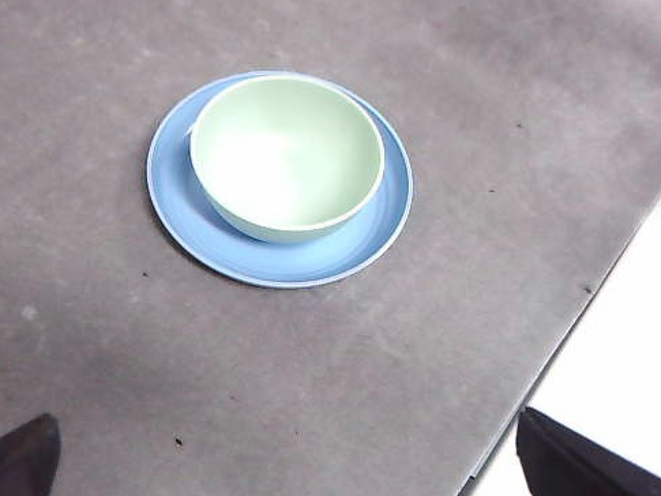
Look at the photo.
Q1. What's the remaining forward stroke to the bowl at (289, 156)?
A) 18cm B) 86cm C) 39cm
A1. C

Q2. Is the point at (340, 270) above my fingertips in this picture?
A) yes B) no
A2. A

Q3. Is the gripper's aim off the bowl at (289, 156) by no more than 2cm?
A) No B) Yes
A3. B

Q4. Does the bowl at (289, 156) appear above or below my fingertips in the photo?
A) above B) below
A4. A

